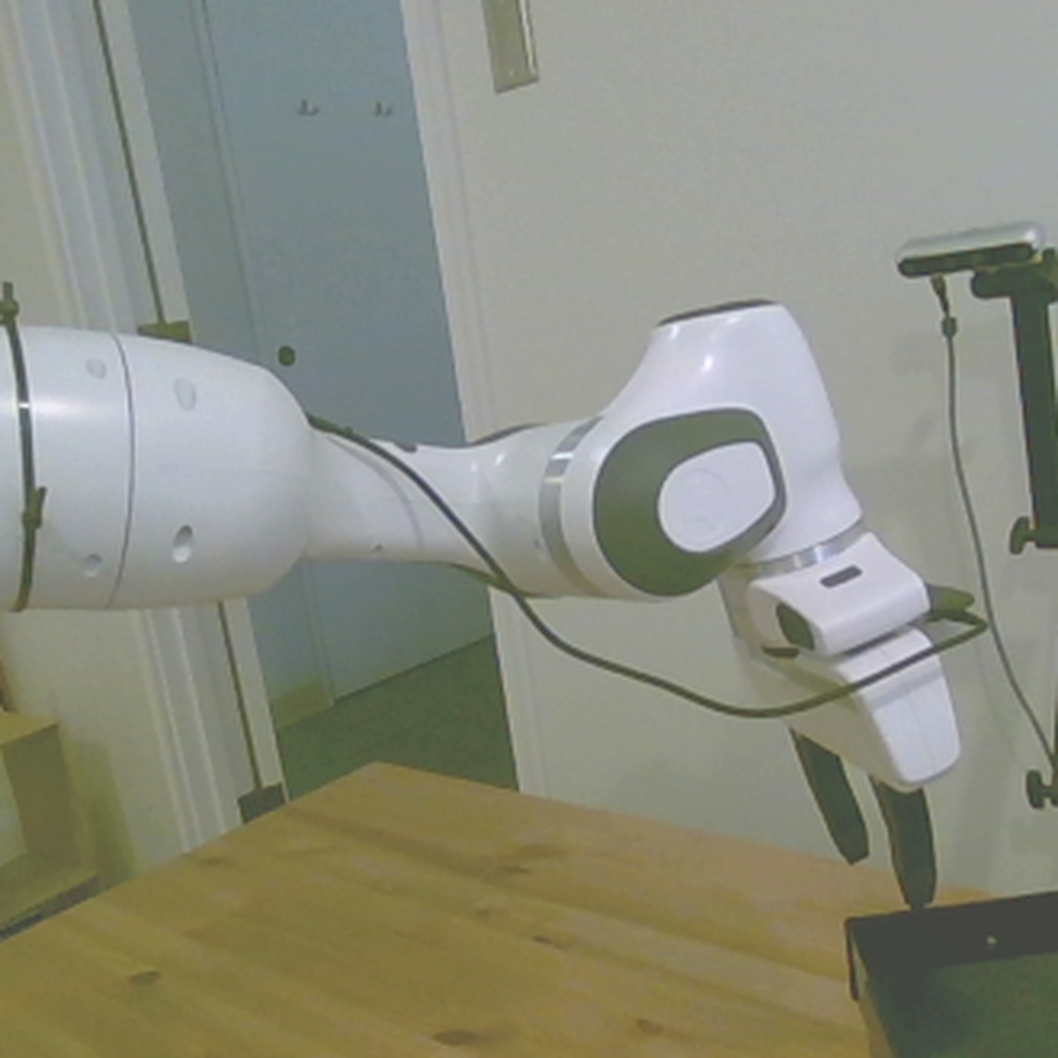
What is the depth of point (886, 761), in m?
0.633
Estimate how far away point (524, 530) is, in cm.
64.2
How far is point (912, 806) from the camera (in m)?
0.677
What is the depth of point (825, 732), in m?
0.702
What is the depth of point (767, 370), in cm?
62.9
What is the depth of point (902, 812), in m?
0.676
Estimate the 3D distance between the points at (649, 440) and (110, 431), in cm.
24.4
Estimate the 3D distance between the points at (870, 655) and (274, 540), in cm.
29.8
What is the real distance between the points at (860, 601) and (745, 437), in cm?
10.0
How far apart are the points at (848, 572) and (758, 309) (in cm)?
14.0
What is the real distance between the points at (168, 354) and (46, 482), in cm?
7.0
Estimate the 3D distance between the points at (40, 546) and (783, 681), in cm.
43.0
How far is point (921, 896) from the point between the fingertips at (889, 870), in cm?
4.8
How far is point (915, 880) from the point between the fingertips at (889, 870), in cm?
5.3
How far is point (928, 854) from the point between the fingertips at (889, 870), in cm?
6.0
